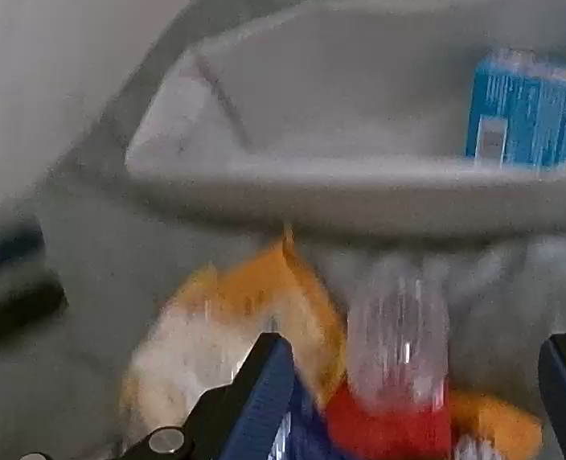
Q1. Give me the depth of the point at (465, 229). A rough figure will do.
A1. It's roughly 21 centimetres from the lens.

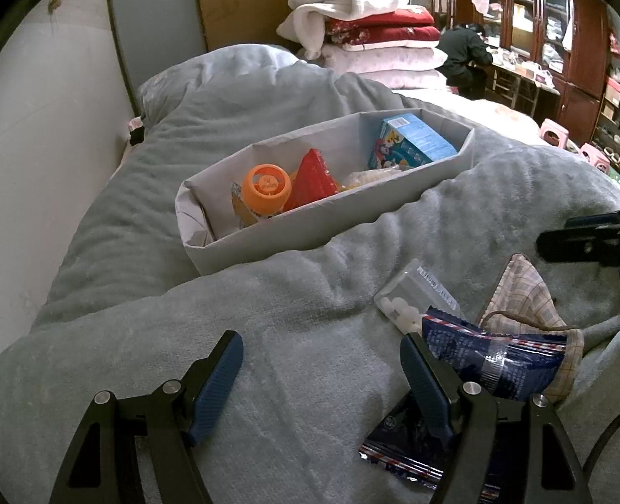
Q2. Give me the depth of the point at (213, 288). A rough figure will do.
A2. It's roughly 14 centimetres from the lens.

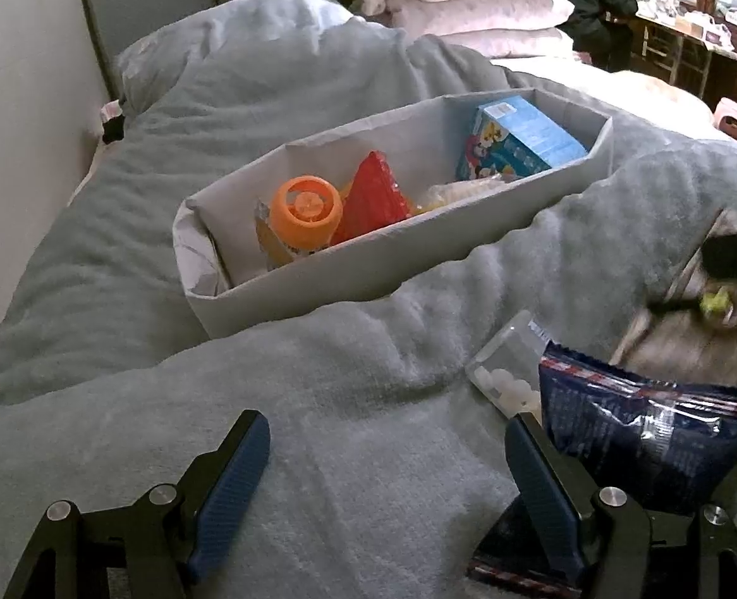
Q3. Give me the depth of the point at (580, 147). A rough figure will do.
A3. It's roughly 22 centimetres from the lens.

